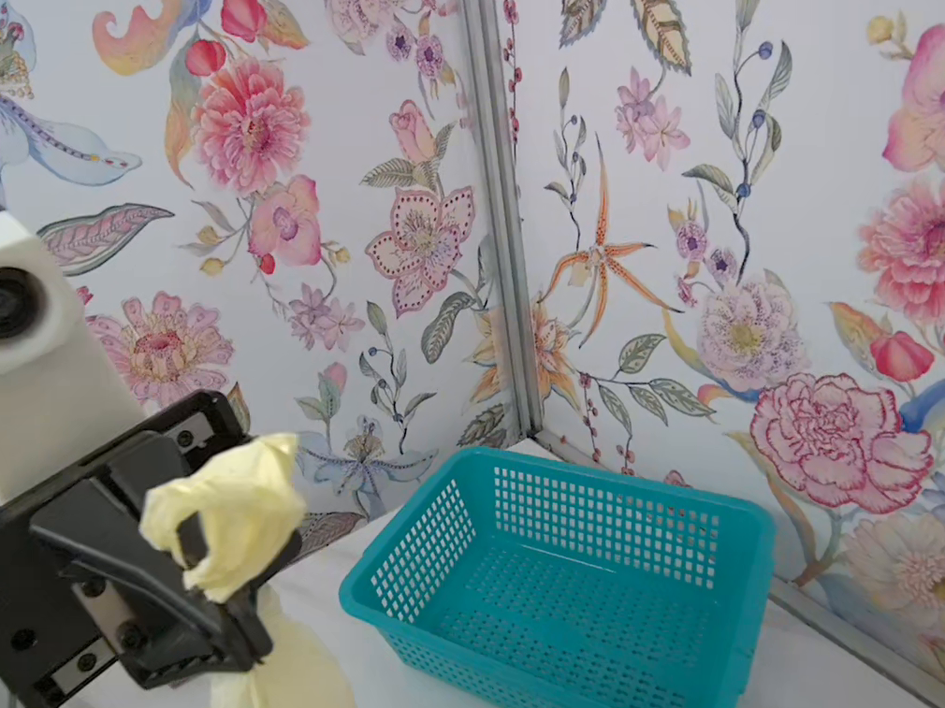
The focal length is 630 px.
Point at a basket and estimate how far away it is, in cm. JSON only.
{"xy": [568, 587], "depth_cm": 69.7}
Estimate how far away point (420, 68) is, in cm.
75.6
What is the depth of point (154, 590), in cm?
15.7
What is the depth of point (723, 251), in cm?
60.4
